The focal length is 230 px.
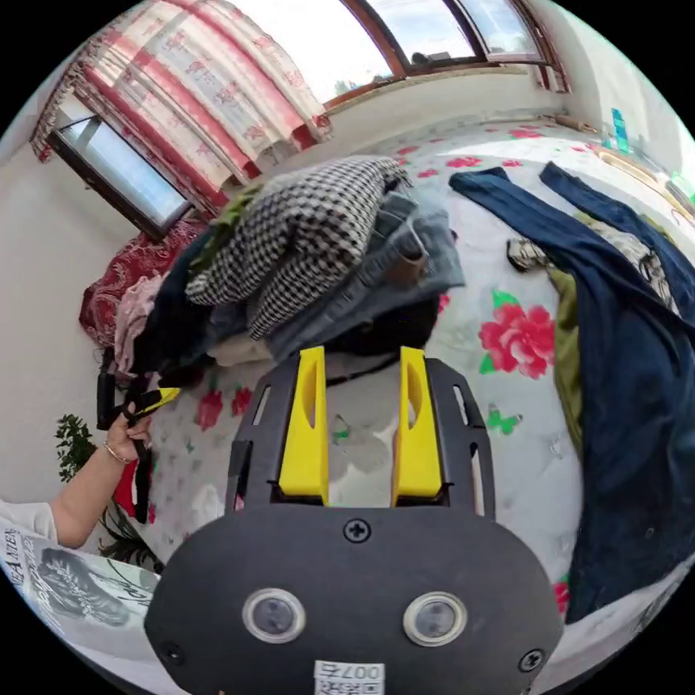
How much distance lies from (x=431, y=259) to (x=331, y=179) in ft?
0.378

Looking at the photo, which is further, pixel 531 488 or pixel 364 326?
pixel 364 326

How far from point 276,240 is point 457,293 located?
0.276 m

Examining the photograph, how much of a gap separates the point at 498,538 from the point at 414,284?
0.210m

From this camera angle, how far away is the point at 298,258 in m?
0.199

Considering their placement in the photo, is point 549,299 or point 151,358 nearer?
point 549,299

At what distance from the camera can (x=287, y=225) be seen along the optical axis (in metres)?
0.174

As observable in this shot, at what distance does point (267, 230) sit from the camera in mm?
185

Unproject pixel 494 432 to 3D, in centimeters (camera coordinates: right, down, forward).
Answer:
(17.1, 9.6, 22.0)

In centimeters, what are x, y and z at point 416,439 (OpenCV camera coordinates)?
(2.3, 3.0, 7.0)

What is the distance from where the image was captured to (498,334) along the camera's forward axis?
10.69 inches

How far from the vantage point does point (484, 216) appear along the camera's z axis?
0.388 m

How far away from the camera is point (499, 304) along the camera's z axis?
0.290 meters

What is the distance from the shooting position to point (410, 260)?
0.198 m

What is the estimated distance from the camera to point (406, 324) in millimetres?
298

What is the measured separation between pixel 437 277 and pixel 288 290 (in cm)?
14.8

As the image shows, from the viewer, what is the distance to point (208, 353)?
1.498 feet

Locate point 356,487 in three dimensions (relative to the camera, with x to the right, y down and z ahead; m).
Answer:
(0.012, 0.182, 0.264)

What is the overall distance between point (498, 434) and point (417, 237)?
229 millimetres

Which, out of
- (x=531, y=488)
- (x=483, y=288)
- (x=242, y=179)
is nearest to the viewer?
(x=531, y=488)

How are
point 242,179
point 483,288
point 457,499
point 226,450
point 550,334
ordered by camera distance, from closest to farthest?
point 457,499, point 550,334, point 483,288, point 226,450, point 242,179

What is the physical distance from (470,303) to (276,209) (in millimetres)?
290

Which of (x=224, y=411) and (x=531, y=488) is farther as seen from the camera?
(x=224, y=411)
